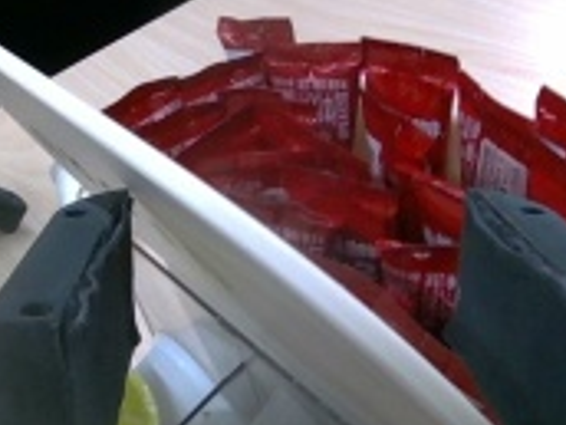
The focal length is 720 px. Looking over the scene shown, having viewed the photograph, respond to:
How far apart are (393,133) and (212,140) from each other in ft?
0.143

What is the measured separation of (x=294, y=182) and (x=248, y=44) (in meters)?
0.060

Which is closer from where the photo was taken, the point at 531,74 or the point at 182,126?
the point at 182,126

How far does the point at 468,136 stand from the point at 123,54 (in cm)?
41.4

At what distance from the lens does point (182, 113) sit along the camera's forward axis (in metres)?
0.186

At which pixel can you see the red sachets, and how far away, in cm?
(396, 172), 16.3 cm

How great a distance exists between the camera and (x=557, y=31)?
0.459 metres

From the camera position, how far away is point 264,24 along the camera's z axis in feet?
0.666

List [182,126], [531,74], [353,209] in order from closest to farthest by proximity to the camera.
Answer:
1. [353,209]
2. [182,126]
3. [531,74]

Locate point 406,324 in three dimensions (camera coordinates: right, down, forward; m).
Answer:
(0.025, 0.023, 0.149)

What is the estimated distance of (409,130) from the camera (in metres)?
0.168

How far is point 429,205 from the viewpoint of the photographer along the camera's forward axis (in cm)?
15.6

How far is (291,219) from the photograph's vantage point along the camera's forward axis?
0.161 metres

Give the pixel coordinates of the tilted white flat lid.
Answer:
[231,278]

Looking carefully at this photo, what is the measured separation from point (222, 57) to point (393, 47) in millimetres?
338

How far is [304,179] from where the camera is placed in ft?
0.534

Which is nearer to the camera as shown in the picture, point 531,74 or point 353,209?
point 353,209

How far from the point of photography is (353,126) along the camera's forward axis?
194mm

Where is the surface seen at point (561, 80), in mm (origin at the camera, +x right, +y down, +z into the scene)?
(159, -76, 422)
